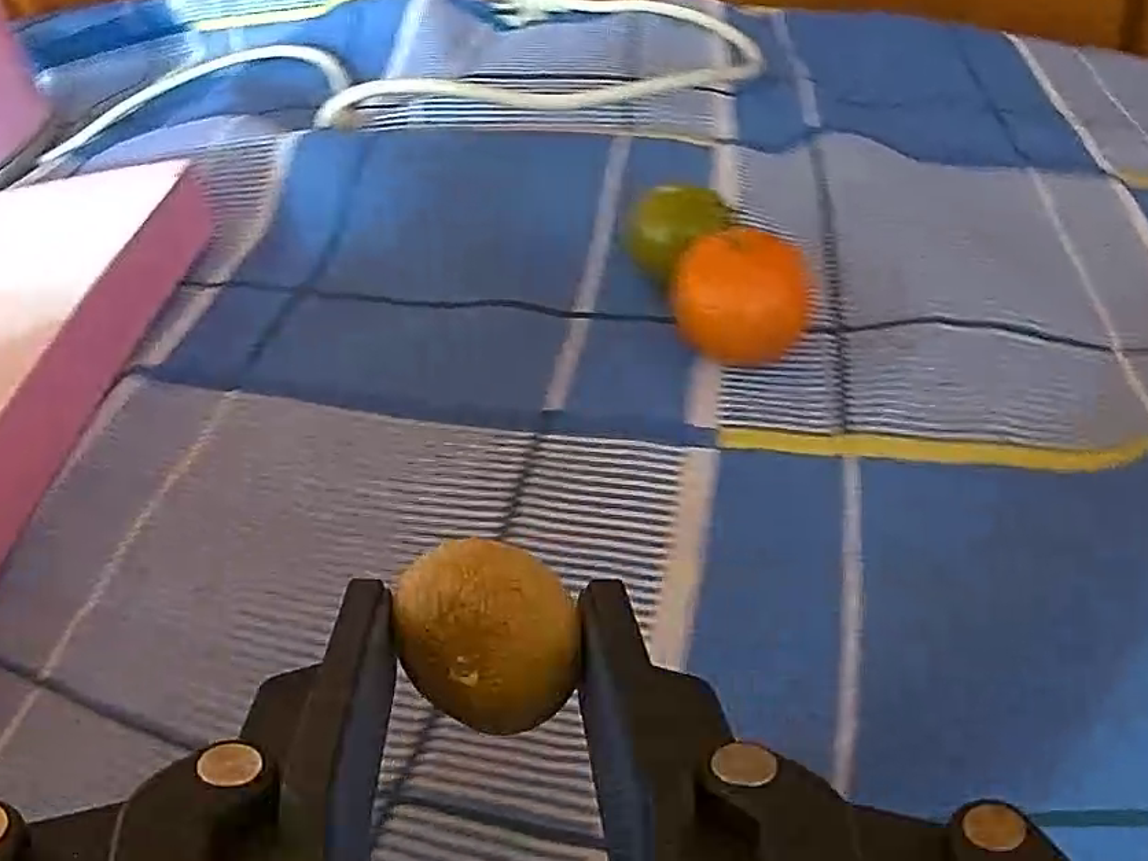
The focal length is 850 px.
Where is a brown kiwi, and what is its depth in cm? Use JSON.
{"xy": [486, 651], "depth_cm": 10.7}
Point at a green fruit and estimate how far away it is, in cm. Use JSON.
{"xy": [676, 228], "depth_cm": 24.3}
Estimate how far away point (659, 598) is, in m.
0.175
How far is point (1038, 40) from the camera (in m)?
0.362
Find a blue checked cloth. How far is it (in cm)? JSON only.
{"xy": [1051, 518], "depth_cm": 16.8}
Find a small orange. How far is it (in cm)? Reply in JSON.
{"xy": [739, 294], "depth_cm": 21.3}
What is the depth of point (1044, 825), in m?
0.113
